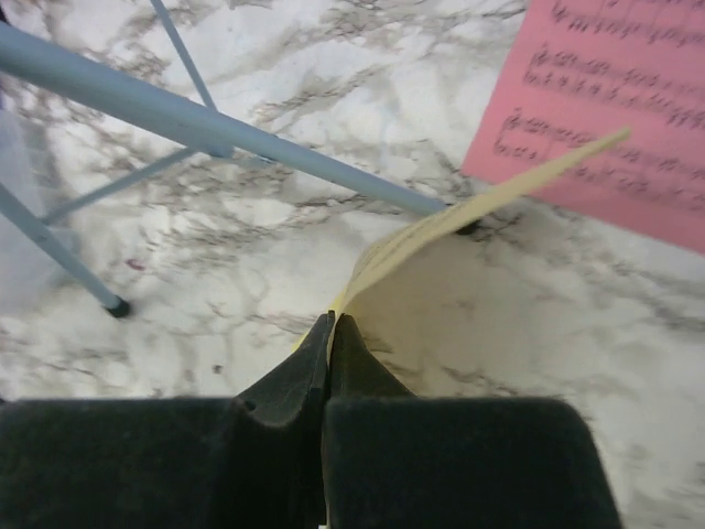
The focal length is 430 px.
Q1. What's the distance to the point at x=575, y=303 from the camera position (inches)? Digits only.
A1. 11.4

Q2. Which lies at the greater depth: the point at x=522, y=47 or the point at x=69, y=334?
A2. point at x=69, y=334

Q3. The point at x=360, y=153 is how far from the camera (inches)? Digits only.
A3. 13.9

